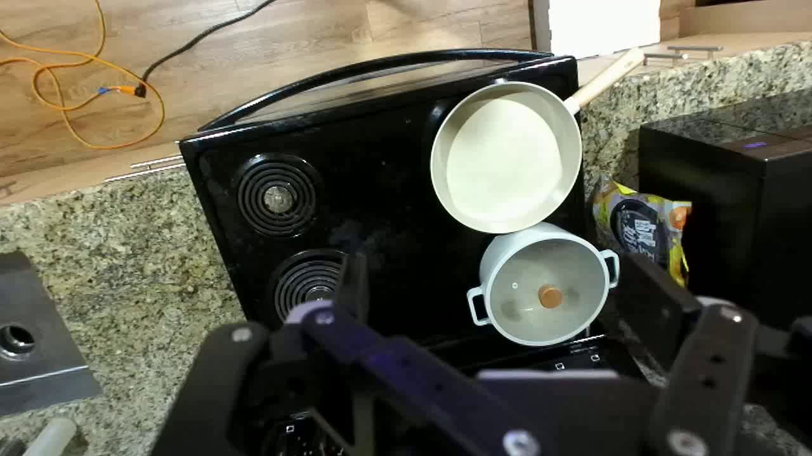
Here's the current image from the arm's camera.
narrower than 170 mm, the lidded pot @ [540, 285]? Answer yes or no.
No
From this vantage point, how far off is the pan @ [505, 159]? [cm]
95.2
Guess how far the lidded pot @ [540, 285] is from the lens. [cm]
101.0
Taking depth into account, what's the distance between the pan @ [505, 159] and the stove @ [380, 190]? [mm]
264
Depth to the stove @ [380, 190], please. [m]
0.911
